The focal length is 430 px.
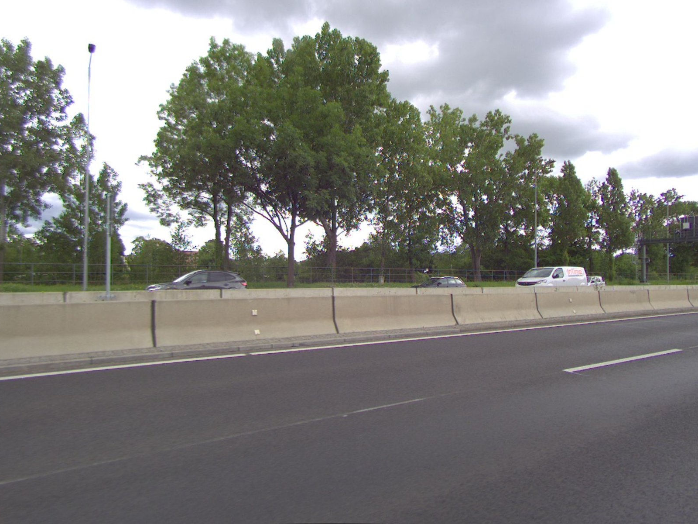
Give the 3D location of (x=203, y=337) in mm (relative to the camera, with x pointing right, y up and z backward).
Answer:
(-2525, -1250, -7341)

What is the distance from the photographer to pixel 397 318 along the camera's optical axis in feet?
32.2

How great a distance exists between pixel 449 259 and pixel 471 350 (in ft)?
152

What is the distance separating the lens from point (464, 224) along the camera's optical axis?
47.8 m

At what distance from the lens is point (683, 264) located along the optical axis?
265 feet

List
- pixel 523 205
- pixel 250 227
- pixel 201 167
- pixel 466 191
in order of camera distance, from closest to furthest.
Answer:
pixel 201 167 < pixel 250 227 < pixel 466 191 < pixel 523 205

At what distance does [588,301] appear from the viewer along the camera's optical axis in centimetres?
1462

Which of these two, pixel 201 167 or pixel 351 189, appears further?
pixel 351 189

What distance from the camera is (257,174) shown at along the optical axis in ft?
81.7

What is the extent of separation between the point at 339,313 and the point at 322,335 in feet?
3.33

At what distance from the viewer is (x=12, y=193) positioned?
2563 cm

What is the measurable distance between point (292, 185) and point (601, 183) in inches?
1842

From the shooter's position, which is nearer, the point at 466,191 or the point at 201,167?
the point at 201,167

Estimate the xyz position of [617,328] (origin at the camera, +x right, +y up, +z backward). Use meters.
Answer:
(6.59, -1.56, -10.74)

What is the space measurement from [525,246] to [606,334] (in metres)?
49.9

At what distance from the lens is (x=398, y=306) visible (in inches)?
392

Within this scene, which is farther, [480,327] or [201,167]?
[201,167]

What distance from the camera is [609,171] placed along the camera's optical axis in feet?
178

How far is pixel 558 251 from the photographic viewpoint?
57.7 meters

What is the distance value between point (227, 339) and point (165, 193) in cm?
2744

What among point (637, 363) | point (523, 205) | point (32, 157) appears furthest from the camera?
point (523, 205)

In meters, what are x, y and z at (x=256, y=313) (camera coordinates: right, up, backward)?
(-1.74, -0.94, -8.02)

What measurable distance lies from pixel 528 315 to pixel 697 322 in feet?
15.7
